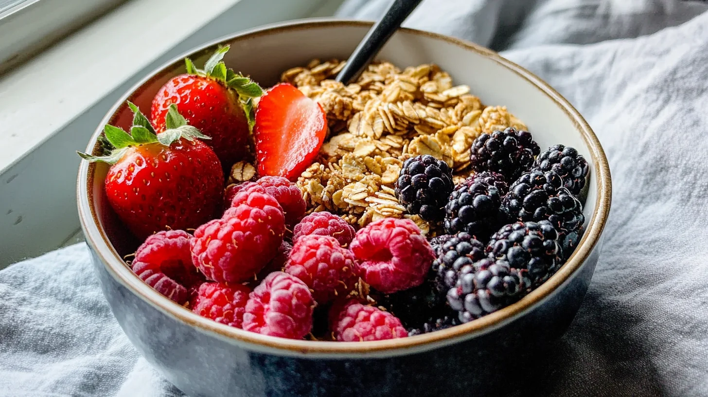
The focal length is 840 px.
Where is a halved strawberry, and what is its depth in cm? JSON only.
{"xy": [287, 131], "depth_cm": 27.0}
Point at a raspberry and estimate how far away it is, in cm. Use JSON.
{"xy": [239, 239], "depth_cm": 20.3}
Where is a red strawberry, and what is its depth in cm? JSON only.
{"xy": [161, 176], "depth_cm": 23.2}
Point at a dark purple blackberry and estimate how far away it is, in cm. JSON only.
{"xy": [546, 206], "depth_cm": 22.7}
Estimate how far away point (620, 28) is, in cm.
36.2
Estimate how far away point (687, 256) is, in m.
0.261
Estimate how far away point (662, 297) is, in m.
0.250
